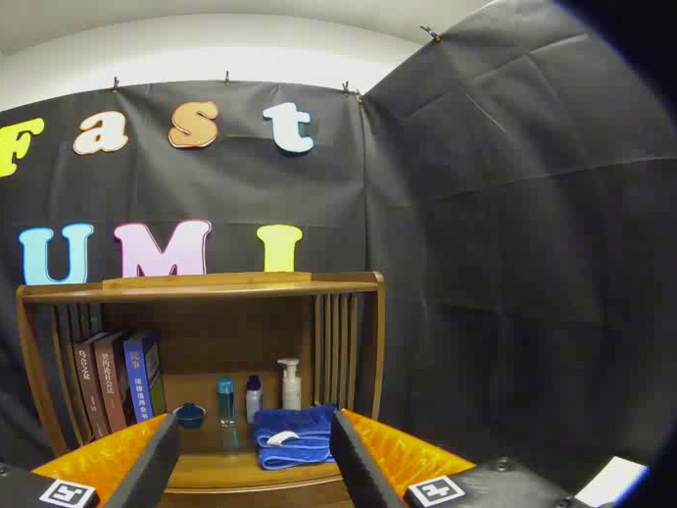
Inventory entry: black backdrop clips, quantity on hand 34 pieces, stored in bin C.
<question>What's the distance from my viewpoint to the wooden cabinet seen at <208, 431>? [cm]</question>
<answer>57.0 cm</answer>
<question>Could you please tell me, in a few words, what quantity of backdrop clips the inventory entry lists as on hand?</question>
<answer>34 pieces</answer>
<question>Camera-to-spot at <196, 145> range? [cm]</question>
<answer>114.2 cm</answer>
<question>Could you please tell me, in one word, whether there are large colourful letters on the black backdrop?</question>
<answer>Yes</answer>
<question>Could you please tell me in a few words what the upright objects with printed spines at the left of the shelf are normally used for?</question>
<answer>Reading</answer>
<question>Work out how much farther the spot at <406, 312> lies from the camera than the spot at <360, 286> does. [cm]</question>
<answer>69.0 cm</answer>
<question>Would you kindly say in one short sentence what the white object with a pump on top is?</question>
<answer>It is a pump bottle.</answer>
